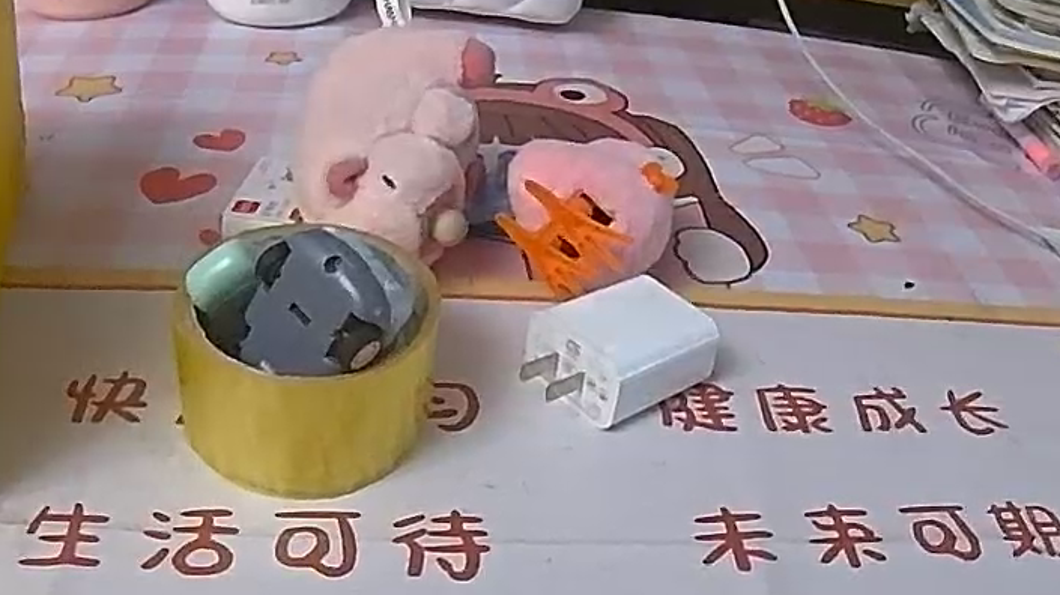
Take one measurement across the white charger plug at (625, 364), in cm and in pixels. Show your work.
Physical size ≈ 4.5 cm
Edge pixels: (592, 293), (646, 410)
Size in the image = sqrt((646 - 592)^2 + (410 - 293)^2) = 129 px
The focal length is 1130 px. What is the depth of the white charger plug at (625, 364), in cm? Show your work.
Distance = focal length * physical size / size in the image = 1130 * 4.5 / 129 = 39.4 cm
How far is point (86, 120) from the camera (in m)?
0.518
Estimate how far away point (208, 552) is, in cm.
30.9
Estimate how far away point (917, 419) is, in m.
0.405
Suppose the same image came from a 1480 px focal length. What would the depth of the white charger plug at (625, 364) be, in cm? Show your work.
Distance = focal length * physical size / size in the image = 1480 * 4.5 / 129 = 51.6 cm
